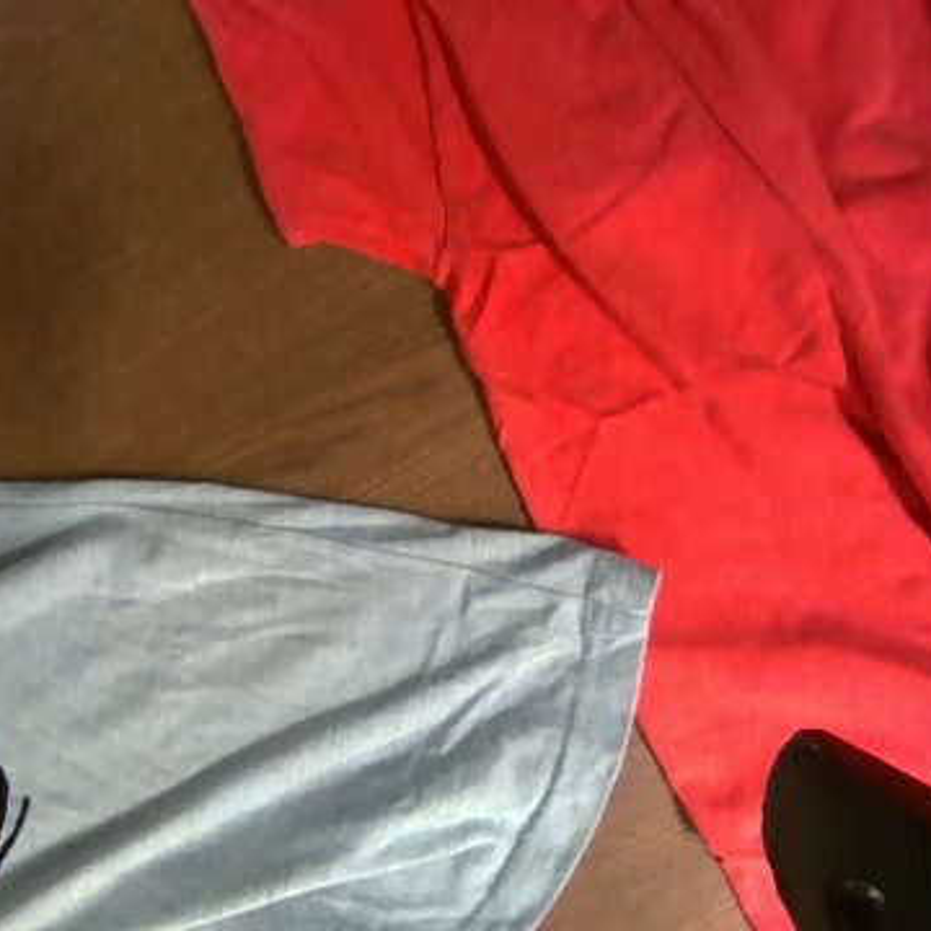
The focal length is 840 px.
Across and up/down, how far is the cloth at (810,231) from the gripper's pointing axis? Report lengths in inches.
right: 5.7 in, up: 1.0 in

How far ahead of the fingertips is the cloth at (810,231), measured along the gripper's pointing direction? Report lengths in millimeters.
222 mm

